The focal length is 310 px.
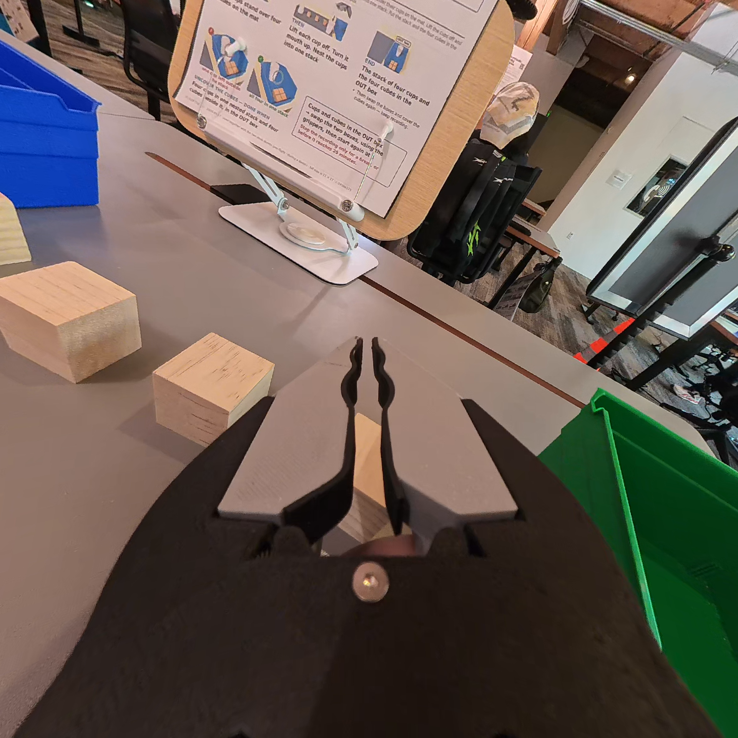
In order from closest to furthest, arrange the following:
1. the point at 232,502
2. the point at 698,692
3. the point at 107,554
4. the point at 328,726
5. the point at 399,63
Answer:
the point at 328,726
the point at 232,502
the point at 107,554
the point at 698,692
the point at 399,63

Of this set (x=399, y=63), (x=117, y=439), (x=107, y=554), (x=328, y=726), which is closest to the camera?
(x=328, y=726)

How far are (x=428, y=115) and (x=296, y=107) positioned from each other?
0.472 feet

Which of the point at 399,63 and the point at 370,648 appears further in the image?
the point at 399,63

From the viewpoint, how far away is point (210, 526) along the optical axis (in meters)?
0.06

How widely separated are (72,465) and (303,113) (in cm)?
38.3

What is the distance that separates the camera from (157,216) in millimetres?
390

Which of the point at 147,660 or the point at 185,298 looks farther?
the point at 185,298

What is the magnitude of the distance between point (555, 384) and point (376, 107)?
0.44 metres

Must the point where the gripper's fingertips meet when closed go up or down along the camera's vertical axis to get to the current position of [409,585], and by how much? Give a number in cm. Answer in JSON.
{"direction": "down", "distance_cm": 4.9}

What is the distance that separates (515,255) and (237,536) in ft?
17.54

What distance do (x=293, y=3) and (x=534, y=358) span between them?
1.773 feet

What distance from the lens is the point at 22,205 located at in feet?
0.99

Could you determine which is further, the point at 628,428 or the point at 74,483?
the point at 628,428

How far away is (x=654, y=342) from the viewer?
4.20 meters

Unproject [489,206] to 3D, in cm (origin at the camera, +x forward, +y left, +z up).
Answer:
(161.0, -62.9, 84.2)

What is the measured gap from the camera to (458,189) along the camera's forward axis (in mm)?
1587

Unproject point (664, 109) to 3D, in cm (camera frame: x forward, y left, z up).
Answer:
(444.0, -423.1, 372.4)

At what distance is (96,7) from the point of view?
4905 millimetres

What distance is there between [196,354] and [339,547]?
0.504 feet

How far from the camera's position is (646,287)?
2.041ft

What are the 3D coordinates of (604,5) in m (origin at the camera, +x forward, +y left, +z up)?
(4.150, -3.161, 4.876)

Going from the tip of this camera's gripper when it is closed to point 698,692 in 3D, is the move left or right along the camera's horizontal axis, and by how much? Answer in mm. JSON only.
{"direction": "right", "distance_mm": 229}

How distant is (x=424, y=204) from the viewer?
1.113 feet

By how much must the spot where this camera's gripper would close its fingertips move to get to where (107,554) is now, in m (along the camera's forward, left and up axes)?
(0.002, 0.130, -0.107)

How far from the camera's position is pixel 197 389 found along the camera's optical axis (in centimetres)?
18.2

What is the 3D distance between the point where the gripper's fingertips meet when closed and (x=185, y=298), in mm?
242
